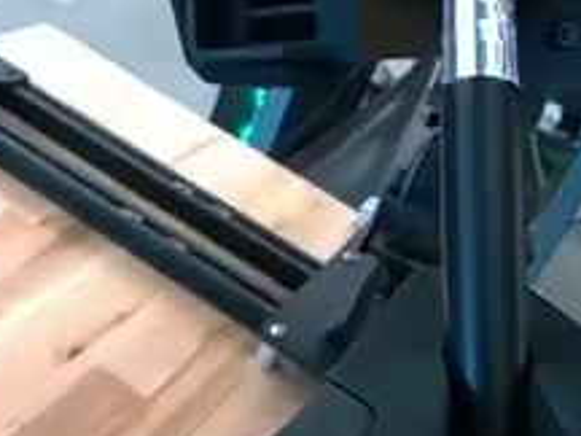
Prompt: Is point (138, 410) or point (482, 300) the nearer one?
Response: point (482, 300)

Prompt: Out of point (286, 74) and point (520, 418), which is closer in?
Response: point (520, 418)

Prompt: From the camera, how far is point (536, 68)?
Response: 18.0 centimetres

